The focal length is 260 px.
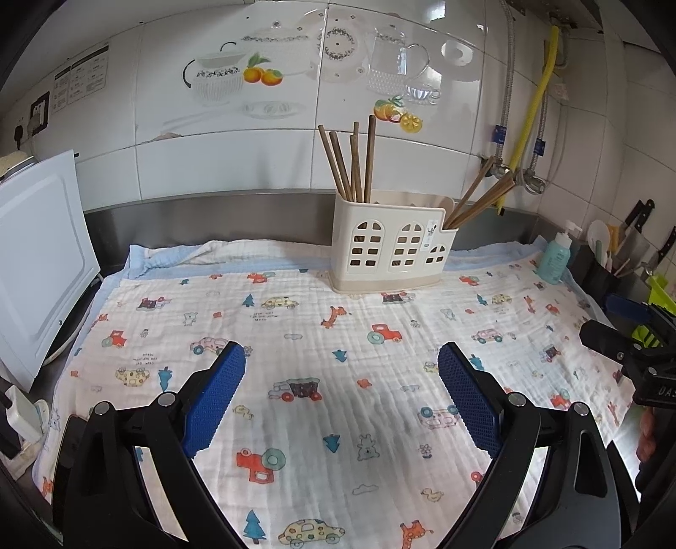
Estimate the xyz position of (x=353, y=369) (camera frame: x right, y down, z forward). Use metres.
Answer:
(0.014, 0.107, 0.276)

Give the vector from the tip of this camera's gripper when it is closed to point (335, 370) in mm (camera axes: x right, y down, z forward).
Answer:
(-6, 72, 141)

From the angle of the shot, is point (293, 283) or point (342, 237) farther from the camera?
point (293, 283)

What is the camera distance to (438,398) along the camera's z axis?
24.7cm

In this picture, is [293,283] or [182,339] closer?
[182,339]

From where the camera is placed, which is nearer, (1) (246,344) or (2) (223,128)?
(1) (246,344)

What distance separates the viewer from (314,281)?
40.5 cm

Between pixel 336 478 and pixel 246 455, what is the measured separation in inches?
3.17

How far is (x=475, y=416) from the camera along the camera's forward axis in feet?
0.244

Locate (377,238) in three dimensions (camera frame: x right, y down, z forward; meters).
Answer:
(0.049, -0.046, 0.346)

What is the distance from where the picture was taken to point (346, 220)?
12.82 inches

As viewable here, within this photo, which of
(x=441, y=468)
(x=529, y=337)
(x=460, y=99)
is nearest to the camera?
(x=441, y=468)

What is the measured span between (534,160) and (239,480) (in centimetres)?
77.4

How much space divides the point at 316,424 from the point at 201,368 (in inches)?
5.55

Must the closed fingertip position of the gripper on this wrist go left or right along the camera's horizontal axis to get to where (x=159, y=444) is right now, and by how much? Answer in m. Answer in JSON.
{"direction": "left", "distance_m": 0.049}

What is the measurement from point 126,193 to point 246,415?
1.466 ft

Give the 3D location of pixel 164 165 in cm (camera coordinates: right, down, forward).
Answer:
(-30.9, -18.9, 35.2)

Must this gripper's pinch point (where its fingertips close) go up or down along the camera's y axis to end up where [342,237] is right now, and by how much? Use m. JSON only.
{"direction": "up", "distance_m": 0.082}

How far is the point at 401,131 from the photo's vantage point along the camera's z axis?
16.52 inches

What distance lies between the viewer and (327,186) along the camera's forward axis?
1.485 feet

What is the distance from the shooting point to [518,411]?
0.061m

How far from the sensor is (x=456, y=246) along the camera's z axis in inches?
22.07

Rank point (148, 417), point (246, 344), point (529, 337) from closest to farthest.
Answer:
1. point (148, 417)
2. point (246, 344)
3. point (529, 337)

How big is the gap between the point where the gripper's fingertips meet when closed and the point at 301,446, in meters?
0.141

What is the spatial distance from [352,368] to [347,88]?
42.3cm

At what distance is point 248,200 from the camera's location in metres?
0.407

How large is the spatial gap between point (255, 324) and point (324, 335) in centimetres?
8.9
